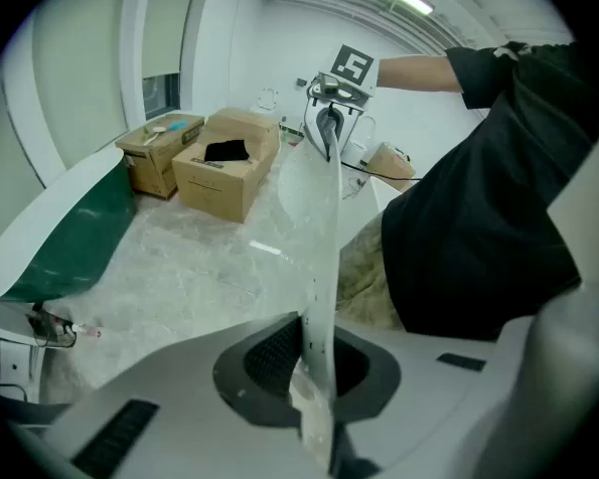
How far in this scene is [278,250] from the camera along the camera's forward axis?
117.7cm

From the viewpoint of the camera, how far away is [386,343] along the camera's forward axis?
62mm

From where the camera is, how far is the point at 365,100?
192mm

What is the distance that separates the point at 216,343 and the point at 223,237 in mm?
1151

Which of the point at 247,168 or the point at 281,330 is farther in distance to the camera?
the point at 247,168

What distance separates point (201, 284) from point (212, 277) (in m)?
0.083

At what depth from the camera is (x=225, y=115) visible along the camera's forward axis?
93.2 centimetres

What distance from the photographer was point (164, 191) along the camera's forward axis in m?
0.979

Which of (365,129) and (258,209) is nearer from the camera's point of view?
(258,209)

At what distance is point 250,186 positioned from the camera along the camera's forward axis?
3.424ft

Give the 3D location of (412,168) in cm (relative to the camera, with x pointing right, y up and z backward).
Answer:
(213.4, 133.2, -230.9)

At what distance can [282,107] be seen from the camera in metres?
2.353

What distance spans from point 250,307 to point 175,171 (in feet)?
3.448

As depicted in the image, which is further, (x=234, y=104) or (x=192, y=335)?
(x=234, y=104)

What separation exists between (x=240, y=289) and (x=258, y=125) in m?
1.210

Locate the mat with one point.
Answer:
(317, 227)

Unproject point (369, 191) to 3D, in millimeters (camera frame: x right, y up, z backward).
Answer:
(646, 436, -1276)

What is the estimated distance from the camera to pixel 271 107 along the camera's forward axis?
2260mm
